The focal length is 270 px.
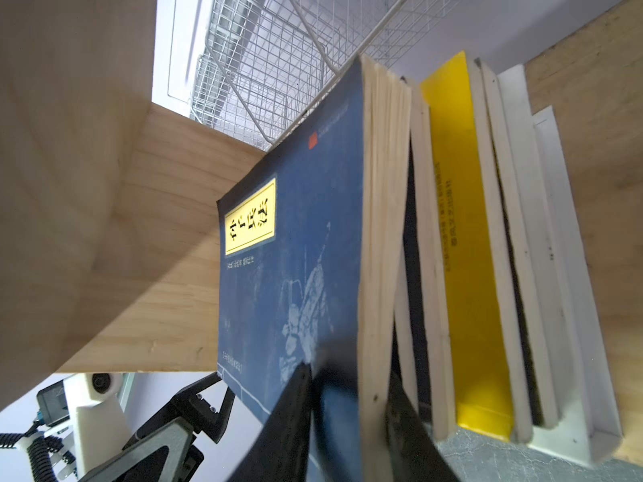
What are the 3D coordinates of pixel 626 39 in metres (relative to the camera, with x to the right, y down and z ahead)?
(0.168, -0.104, 0.133)

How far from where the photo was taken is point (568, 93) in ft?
0.501

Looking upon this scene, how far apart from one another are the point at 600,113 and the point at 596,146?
1.8 cm

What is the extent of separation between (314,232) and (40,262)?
0.123 m

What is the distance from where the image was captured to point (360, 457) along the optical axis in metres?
0.067

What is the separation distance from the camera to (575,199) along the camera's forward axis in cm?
14.2

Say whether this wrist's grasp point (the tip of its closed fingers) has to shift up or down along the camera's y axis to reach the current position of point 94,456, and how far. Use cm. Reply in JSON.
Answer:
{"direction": "down", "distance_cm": 11.1}

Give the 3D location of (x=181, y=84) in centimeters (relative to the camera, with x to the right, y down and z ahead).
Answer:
(-21.0, -22.3, 42.0)

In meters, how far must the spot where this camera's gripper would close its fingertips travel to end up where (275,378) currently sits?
0.033

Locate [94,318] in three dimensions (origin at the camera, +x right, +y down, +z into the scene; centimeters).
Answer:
(-15.3, 4.9, 19.8)

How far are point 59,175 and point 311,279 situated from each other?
0.364 ft

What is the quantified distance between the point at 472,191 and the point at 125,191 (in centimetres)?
24.1

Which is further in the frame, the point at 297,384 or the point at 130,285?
the point at 130,285

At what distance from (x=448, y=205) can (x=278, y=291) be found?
8.7 cm

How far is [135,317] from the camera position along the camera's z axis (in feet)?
0.687

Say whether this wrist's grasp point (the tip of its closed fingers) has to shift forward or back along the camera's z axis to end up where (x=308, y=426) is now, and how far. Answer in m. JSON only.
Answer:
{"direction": "back", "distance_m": 0.018}

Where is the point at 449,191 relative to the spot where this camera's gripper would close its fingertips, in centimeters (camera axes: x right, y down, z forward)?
(5.5, -6.9, 2.9)

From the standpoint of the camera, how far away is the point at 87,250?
183 mm

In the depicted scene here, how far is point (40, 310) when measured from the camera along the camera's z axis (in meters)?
0.143

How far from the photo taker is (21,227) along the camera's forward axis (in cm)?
10.6

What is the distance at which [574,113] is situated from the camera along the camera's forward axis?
14.9 cm

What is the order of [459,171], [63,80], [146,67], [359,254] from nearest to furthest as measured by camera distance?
[359,254]
[63,80]
[459,171]
[146,67]

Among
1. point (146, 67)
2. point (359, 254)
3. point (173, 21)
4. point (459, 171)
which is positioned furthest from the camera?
point (173, 21)

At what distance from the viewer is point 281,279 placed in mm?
120

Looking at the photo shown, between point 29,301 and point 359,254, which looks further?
point 29,301

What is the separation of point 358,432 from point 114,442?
0.908ft
